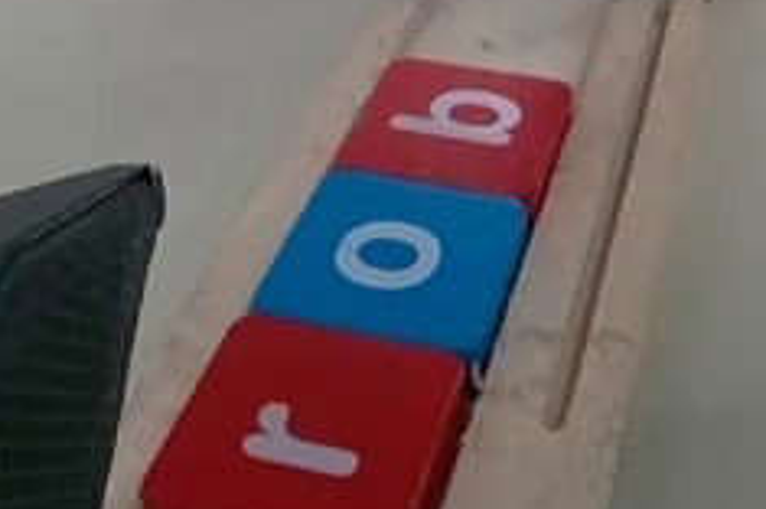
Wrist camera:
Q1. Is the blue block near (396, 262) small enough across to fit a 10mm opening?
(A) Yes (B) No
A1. B

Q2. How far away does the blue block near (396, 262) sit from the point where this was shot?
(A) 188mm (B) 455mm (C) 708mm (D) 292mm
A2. A

